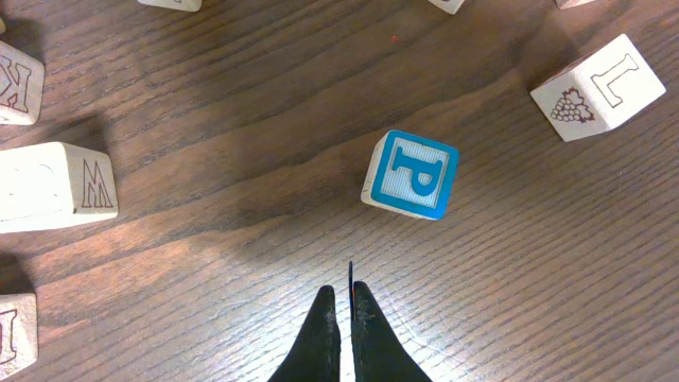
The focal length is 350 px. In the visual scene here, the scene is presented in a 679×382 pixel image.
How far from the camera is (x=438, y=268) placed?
16.3 cm

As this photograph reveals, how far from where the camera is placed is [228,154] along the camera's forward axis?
0.162 metres

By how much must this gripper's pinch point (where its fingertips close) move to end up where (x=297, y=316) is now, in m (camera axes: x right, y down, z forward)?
(-0.018, 0.024, 0.064)

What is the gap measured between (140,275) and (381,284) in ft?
0.363

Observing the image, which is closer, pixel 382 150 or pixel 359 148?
pixel 382 150

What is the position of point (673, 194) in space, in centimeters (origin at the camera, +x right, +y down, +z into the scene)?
(16.9, 0.3, 17.1)

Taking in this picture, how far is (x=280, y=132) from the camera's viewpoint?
0.164m

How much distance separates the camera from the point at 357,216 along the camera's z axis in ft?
0.534

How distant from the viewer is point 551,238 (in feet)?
0.547

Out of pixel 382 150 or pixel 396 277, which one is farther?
pixel 396 277

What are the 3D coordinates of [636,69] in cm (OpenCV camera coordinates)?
(12.4, -4.9, 14.1)

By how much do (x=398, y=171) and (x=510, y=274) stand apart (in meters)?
0.083

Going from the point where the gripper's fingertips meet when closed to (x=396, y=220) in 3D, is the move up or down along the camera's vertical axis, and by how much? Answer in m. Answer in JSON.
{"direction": "up", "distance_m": 0.020}

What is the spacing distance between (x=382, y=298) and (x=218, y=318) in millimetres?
76

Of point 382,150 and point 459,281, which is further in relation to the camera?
point 459,281

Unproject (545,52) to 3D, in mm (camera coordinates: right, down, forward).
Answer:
(106, -69, 173)

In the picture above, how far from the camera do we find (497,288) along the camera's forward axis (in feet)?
0.538

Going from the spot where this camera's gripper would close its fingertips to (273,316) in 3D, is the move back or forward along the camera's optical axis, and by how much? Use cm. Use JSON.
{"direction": "forward", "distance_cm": 6.3}

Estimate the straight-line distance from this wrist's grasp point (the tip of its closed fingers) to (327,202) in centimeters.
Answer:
7.4

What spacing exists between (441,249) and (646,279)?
0.104m

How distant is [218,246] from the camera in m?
0.159

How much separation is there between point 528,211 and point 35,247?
0.231 metres

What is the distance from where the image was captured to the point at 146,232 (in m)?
0.157

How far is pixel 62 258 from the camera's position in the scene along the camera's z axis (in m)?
0.155

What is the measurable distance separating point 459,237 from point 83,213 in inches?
6.35
